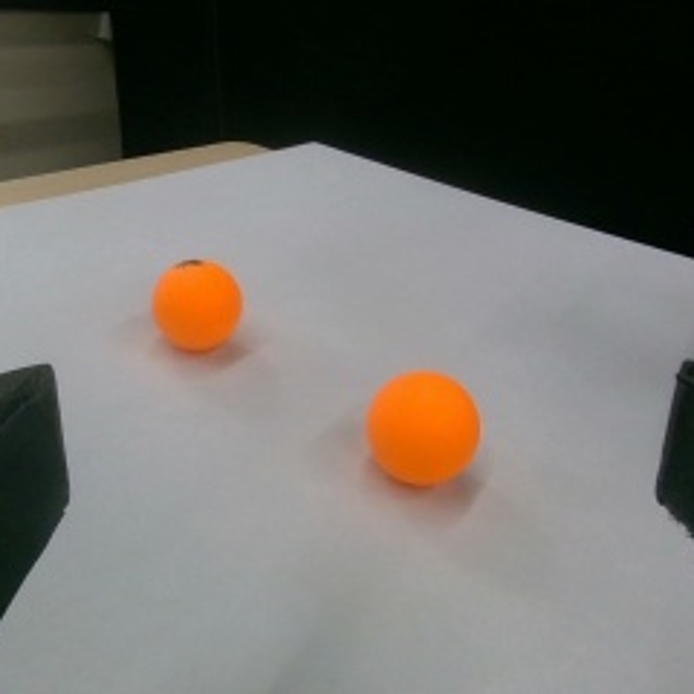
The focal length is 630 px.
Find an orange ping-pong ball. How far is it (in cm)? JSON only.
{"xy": [423, 423], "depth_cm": 20.7}
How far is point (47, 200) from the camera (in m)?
0.419
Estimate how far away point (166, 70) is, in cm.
129.6
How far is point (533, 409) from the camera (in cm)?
27.8
